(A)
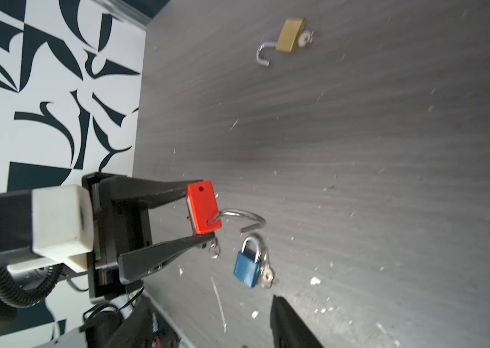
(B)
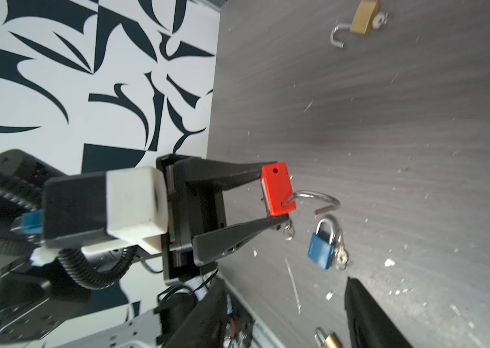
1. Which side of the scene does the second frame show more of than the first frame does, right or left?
left
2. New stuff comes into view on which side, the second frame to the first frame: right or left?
right
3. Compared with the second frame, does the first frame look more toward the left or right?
right
